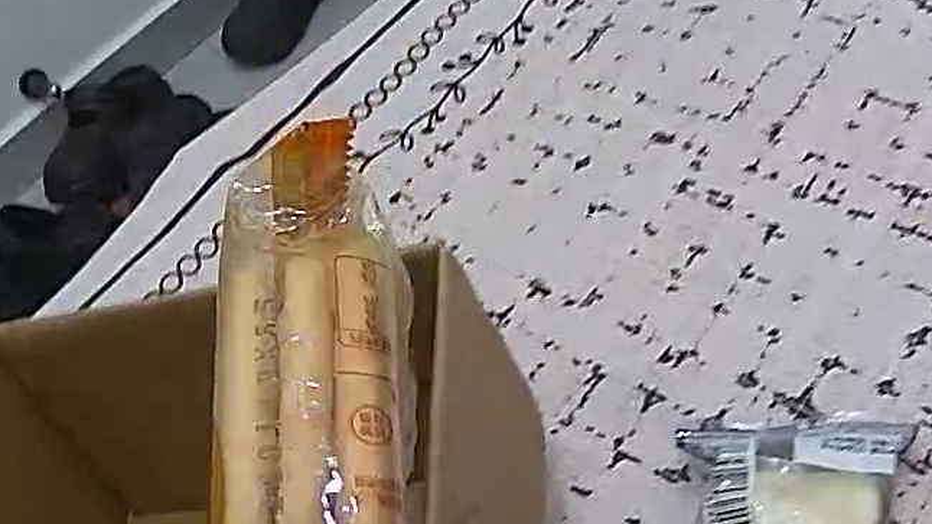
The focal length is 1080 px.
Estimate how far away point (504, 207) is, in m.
0.406
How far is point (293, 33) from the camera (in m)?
1.435
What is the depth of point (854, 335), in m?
0.307
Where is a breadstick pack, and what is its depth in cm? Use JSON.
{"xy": [309, 482], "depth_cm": 11.8}
